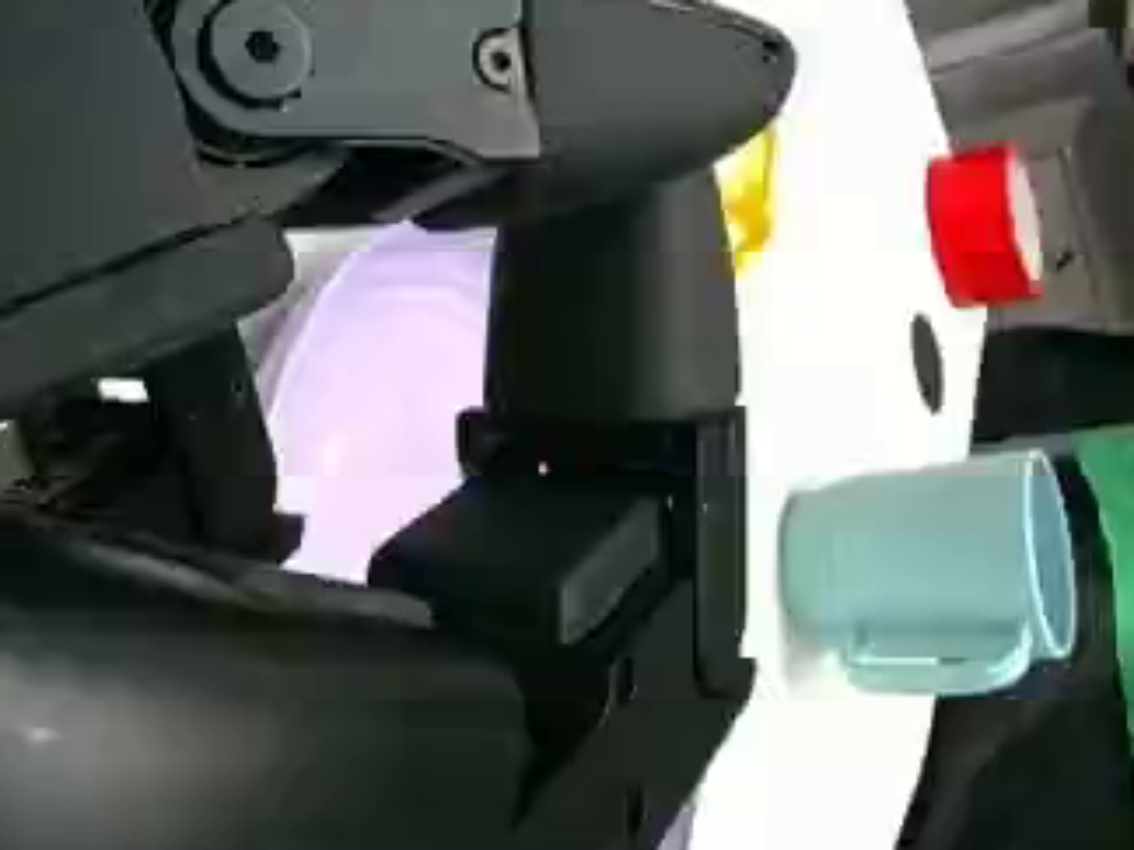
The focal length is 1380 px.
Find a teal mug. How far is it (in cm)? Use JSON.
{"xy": [932, 575], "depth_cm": 48.8}
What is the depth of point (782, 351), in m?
0.569
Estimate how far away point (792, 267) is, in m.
0.595
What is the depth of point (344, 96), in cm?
8.3
